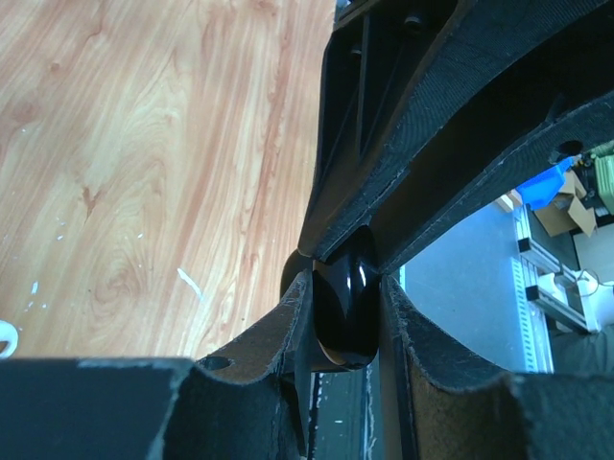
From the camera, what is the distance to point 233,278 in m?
0.388

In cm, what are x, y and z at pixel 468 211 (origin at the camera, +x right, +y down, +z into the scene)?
(5.4, -0.6, 13.3)

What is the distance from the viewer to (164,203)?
0.370 metres

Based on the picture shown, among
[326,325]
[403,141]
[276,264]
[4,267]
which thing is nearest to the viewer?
[403,141]

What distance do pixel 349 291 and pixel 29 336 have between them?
246mm

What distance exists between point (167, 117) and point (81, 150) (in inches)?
3.41

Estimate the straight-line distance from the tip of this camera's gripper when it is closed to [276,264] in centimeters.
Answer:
27.9

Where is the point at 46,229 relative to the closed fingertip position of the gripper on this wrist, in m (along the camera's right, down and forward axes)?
(-0.195, -0.019, 0.159)

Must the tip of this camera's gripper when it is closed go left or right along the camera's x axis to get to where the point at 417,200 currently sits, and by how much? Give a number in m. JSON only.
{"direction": "right", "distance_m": 0.023}

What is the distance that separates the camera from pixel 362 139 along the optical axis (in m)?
0.125

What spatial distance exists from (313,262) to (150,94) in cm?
31.8

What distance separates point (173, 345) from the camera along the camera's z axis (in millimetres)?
334

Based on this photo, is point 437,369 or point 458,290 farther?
point 458,290

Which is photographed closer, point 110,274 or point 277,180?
point 110,274

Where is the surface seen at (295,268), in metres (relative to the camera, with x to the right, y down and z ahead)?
(-0.004, 0.015, 0.160)

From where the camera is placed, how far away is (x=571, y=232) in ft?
11.474

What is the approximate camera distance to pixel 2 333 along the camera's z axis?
0.872ft

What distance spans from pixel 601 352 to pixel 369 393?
0.726 meters

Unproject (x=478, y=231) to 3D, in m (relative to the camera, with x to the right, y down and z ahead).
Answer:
(0.315, 0.002, 0.732)

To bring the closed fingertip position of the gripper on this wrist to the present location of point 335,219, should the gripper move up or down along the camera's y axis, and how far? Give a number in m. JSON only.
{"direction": "up", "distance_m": 0.022}

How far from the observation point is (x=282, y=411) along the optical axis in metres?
0.068

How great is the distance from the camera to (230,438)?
49 millimetres

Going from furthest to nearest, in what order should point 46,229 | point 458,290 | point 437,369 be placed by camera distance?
point 458,290
point 46,229
point 437,369

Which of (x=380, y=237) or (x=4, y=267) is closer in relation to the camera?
(x=380, y=237)

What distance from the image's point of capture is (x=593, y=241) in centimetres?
363.2

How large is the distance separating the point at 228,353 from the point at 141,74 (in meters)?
0.381

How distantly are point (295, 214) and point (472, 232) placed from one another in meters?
0.399
